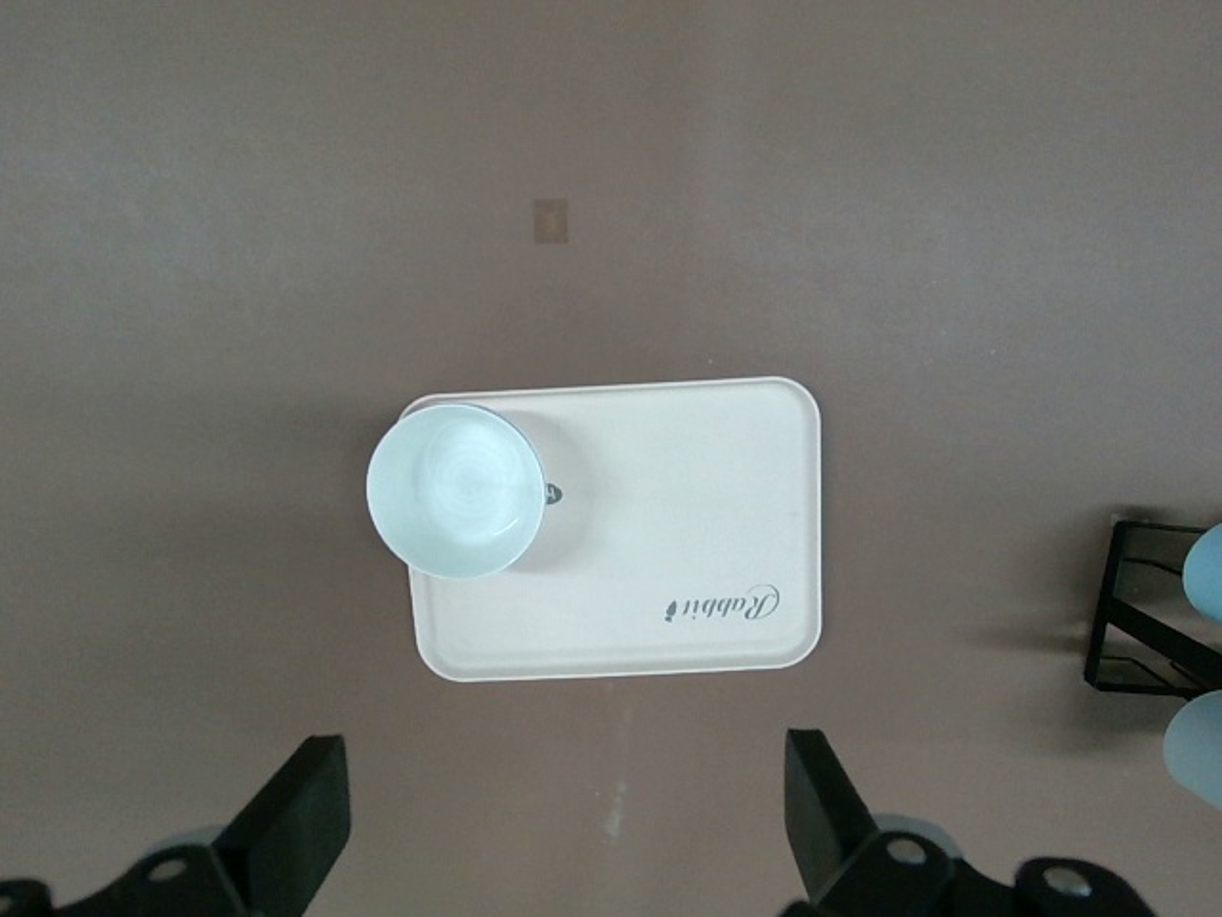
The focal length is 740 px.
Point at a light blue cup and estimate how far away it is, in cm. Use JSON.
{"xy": [455, 486], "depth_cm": 53.8}
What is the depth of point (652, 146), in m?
0.51
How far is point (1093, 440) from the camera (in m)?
0.54
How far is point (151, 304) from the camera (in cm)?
53.5
